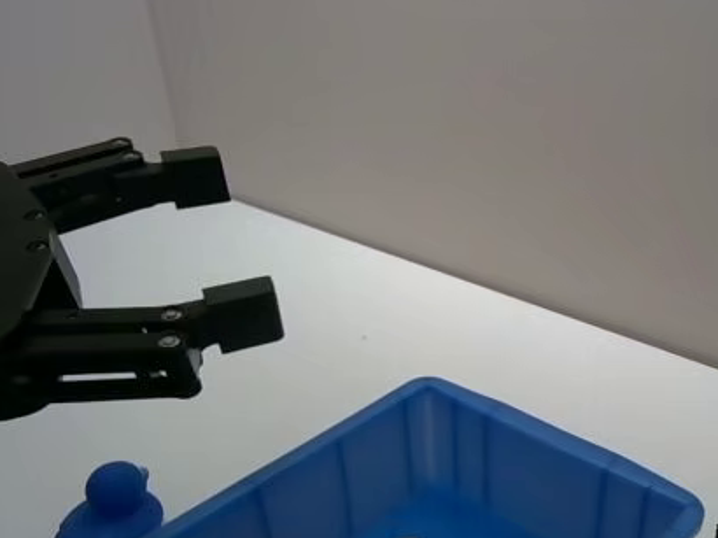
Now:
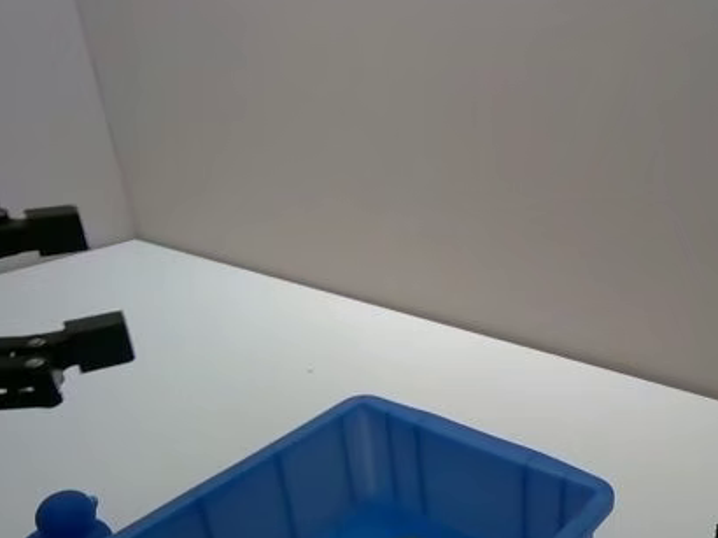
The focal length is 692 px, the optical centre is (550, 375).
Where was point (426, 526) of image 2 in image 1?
[489, 521]
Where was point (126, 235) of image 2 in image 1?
hidden
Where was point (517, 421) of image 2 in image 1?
[583, 408]
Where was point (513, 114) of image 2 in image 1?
[598, 74]
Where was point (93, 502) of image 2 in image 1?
[144, 474]
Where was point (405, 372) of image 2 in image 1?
[465, 346]
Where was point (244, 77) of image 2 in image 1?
[308, 22]
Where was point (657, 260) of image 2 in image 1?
out of view
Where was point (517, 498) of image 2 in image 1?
[593, 503]
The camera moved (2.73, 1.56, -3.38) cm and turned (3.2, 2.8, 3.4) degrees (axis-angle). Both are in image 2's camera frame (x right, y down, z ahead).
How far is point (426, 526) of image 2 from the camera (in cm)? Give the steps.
Same point in image 1: (489, 521)
Lens distortion: small
With the camera's turn undone = (489, 521) rotated by (-3.2, -2.8, -3.4) degrees = (464, 567)
Shift in y = 567 − 526 = 41 px
Pixels from centre = 567 − 375 = 192 px
Depth = (focal length × move down − pixels from centre × move ahead) / shift = (692 × 1.56 − 192 × (-3.38)) / 41 = (1079.52 − (-648.96)) / 41 = 1728.48 / 41 = 42.2 cm
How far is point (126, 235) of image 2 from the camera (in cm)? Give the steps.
Same point in image 1: hidden, so can't triangulate
Depth by eye ≈ 86.4 cm
